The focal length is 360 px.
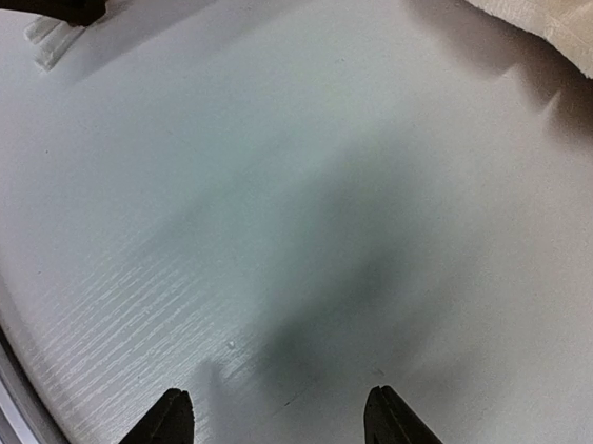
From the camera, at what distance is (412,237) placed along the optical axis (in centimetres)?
13.0

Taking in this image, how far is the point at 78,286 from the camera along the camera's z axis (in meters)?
0.12

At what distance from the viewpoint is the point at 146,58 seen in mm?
152

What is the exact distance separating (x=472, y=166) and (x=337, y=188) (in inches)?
2.36

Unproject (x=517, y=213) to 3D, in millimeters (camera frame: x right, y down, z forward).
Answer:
(94, -4, 134)

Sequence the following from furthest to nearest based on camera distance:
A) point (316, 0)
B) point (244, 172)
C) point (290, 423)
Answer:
1. point (316, 0)
2. point (244, 172)
3. point (290, 423)

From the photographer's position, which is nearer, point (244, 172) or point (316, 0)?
point (244, 172)

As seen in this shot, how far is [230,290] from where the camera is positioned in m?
0.12

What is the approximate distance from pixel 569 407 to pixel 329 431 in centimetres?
10.6

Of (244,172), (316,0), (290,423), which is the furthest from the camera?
(316,0)

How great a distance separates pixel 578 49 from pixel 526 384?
0.465 feet

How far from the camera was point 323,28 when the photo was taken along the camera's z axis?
0.16 meters

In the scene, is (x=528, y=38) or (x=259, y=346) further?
(x=528, y=38)

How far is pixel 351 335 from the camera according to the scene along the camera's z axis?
4.71 inches

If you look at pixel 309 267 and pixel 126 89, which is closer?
pixel 309 267

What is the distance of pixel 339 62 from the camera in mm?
152

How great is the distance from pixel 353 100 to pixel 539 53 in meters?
0.13

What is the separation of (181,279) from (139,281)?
16mm

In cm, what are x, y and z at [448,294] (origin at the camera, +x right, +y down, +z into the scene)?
(5.6, 2.7, 12.4)

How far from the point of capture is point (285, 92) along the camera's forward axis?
146 millimetres

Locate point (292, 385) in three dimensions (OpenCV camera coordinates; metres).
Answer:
(-0.001, 0.055, 0.114)

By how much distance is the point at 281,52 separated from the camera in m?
0.15

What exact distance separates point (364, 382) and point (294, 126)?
100mm
